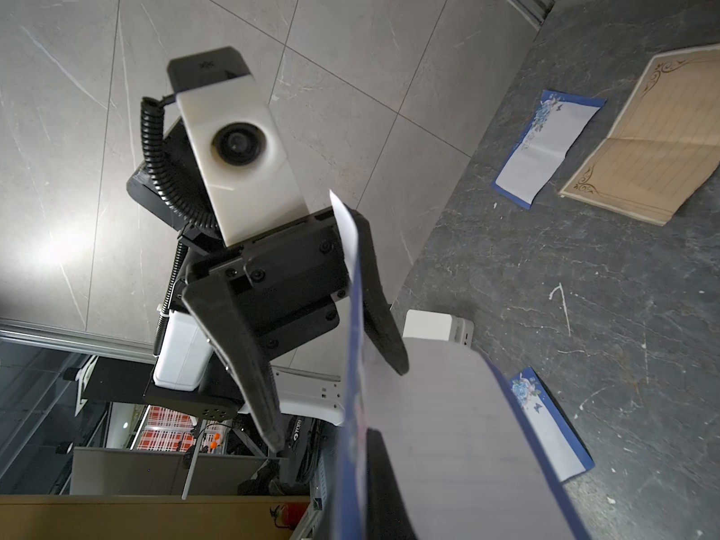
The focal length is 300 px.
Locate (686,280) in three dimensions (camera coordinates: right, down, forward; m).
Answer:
(0.331, 0.009, 0.296)

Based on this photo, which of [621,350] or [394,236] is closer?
[621,350]

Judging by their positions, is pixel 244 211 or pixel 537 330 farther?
pixel 537 330

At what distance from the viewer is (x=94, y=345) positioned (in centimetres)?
73.5

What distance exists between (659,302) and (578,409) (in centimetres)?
14.2

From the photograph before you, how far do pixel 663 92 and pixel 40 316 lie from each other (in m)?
1.182

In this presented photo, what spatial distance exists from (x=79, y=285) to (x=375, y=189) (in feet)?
2.279

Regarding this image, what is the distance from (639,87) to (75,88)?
0.868 metres

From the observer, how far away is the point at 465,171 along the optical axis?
0.668 metres

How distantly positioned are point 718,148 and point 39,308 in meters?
1.170

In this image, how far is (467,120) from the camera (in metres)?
0.691

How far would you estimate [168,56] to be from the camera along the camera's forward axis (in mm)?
538

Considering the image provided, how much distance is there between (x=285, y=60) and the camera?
578 mm

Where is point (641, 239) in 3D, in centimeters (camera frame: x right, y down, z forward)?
(32.5, -3.3, 33.9)

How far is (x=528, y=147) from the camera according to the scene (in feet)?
1.709

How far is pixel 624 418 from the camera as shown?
312 millimetres

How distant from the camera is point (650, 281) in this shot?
0.322 meters

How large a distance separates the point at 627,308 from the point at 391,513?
0.405 meters

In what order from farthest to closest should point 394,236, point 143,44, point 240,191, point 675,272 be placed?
point 394,236 > point 143,44 > point 675,272 > point 240,191

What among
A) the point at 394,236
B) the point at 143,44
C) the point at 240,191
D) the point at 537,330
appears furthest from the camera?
the point at 394,236

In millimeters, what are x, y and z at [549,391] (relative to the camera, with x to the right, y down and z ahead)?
(249, 149, 389)

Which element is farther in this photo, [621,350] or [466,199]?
[466,199]

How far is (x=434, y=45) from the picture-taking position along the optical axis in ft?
2.004
